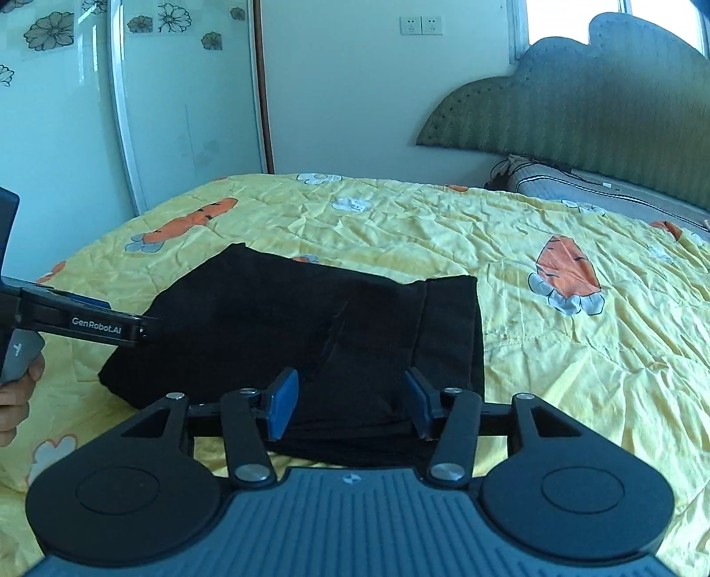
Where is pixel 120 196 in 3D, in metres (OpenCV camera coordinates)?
(-0.756, -0.333, 0.861)

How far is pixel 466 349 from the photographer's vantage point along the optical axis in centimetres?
22.1

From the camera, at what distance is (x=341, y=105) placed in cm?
131.3

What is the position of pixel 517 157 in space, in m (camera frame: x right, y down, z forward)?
(0.646, -0.552, 1.102)

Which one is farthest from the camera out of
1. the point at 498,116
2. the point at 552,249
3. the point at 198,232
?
the point at 498,116

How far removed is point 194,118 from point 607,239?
135.0cm

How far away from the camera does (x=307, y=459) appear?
0.614ft

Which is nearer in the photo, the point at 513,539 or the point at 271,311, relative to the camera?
the point at 513,539

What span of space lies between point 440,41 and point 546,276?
1.227 m

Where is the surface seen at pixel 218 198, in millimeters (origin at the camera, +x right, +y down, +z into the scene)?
(-277, -207, 630)

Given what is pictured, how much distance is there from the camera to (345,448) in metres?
0.186

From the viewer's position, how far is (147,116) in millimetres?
839

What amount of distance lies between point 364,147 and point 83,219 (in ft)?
3.849

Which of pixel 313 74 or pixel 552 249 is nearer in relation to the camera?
pixel 552 249

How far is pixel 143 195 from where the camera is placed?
0.921 metres

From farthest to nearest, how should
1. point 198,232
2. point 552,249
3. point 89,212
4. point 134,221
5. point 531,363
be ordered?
point 89,212, point 134,221, point 198,232, point 552,249, point 531,363

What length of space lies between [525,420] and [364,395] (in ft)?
0.436

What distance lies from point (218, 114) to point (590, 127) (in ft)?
5.030

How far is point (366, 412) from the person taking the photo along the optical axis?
186 millimetres

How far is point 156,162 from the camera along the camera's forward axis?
94.1 centimetres

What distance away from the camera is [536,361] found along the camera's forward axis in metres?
0.241

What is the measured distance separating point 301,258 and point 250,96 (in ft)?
4.468

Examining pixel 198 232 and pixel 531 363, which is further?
pixel 198 232
